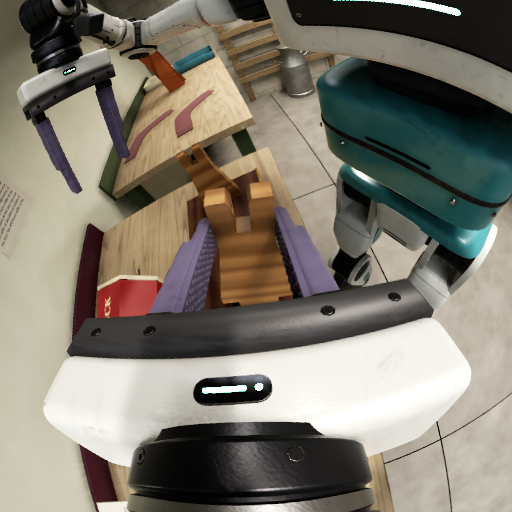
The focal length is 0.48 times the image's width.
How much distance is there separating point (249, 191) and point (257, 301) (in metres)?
0.168

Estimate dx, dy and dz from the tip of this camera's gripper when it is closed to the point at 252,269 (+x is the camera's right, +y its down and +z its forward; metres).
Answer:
(0.006, 0.040, 0.037)

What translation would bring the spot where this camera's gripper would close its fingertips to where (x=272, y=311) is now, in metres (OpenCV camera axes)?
(0.015, 0.044, -0.130)

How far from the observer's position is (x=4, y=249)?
37.5 centimetres

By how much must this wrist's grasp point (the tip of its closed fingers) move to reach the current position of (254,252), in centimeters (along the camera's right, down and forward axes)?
(0.9, 2.3, 1.4)

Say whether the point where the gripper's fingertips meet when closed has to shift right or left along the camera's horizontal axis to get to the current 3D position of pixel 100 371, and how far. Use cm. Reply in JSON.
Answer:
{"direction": "left", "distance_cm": 3.7}

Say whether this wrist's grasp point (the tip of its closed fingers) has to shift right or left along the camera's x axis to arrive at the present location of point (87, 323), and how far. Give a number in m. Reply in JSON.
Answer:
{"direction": "left", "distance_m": 0.057}

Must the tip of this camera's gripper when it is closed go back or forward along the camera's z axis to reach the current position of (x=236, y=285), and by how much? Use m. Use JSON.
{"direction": "forward", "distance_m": 0.060}

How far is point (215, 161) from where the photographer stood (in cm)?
201.4

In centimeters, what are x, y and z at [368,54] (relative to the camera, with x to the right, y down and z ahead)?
(9.3, -16.6, 13.8)

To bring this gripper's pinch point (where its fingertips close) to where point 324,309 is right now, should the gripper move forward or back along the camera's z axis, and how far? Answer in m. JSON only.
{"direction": "back", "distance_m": 0.134}

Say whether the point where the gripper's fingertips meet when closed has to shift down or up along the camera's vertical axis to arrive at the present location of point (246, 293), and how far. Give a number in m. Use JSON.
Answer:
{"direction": "down", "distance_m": 0.070}

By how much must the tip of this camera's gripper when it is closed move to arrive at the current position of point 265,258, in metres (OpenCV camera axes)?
(0.019, 0.028, 0.023)

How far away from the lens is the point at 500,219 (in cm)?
96.6

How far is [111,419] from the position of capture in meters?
0.044

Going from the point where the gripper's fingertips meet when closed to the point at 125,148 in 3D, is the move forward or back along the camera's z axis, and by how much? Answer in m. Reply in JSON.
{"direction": "forward", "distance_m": 0.108}

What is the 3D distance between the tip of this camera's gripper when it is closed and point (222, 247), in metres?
0.027

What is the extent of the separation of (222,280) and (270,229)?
89 mm

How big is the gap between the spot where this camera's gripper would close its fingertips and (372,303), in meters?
0.149

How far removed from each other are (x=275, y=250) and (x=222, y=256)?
0.048m
